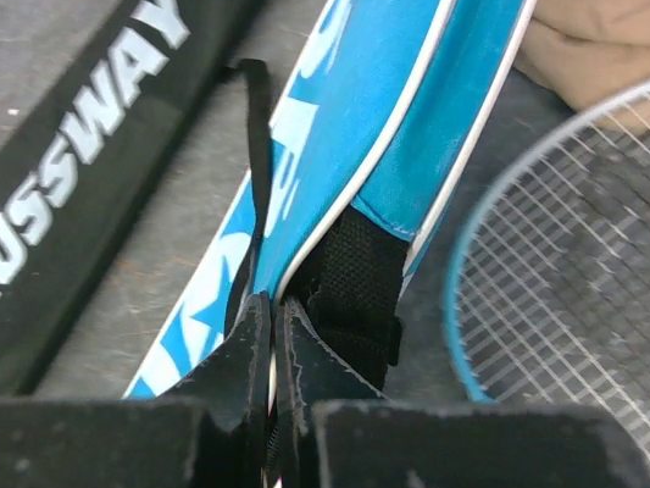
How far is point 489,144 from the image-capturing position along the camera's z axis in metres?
0.331

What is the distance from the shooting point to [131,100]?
1.301ft

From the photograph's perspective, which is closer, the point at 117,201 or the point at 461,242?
the point at 461,242

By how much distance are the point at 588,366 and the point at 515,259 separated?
0.224ft

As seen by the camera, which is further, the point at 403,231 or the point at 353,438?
the point at 403,231

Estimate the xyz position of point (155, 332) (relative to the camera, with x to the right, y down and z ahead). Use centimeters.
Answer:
(-13.0, 6.8, 39.4)

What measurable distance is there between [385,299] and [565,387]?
20.8cm

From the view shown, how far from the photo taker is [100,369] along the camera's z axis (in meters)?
0.407

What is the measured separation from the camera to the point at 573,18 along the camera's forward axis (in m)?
0.297

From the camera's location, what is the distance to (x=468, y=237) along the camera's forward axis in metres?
0.316

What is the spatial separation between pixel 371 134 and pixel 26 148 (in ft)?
1.349

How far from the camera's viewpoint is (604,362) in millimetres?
294

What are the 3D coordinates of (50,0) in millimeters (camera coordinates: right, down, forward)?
(-267, -237, 489)

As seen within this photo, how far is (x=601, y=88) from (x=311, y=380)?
0.932 ft

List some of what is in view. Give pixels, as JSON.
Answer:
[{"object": "blue cover", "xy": [376, 109]}]

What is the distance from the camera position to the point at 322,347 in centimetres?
10.2

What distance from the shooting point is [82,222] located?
40.8 cm

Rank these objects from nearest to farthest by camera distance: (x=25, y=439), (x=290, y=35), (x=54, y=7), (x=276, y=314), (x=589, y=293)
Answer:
(x=25, y=439)
(x=276, y=314)
(x=589, y=293)
(x=290, y=35)
(x=54, y=7)
